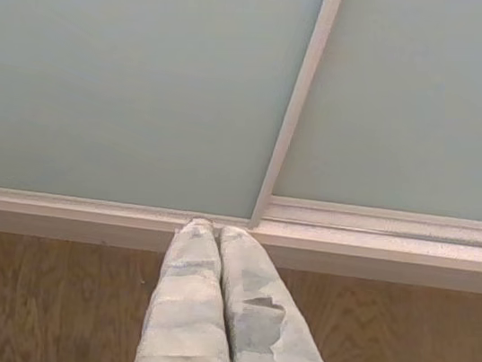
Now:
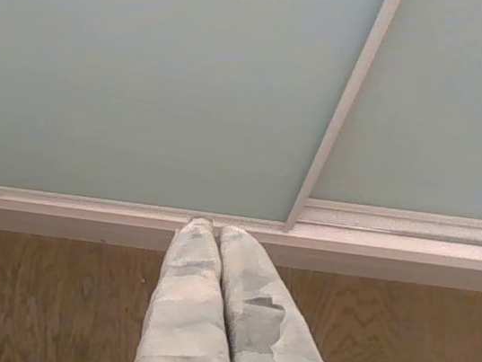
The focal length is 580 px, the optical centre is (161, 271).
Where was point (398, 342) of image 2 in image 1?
[398, 344]
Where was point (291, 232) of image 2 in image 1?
[283, 232]
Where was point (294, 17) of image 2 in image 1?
[294, 19]
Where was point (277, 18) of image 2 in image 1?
[277, 20]
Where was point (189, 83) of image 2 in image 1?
[190, 85]
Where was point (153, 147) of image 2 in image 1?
[154, 149]
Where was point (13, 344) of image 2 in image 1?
[13, 345]
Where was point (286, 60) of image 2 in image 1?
[286, 62]
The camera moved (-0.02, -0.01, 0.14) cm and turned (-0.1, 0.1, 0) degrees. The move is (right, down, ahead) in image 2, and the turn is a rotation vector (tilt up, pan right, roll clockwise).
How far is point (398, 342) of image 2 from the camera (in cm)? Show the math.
Same point in image 1: (398, 344)
Lens distortion: small
Corrected for the turn = (398, 344) rotated by (0.1, -0.1, 0) degrees = (397, 343)
Parallax in x = 397 - 398 = -1 px, too small to triangulate
Depth by eye ≈ 74.8 cm
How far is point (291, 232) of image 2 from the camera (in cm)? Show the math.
Same point in image 1: (283, 232)
Lens distortion: small
Corrected for the turn = (283, 232) rotated by (0.1, -0.1, 0) degrees = (282, 231)
Parallax in x = 282 - 291 = -9 px, too small to triangulate
Depth by eye ≈ 72.6 cm
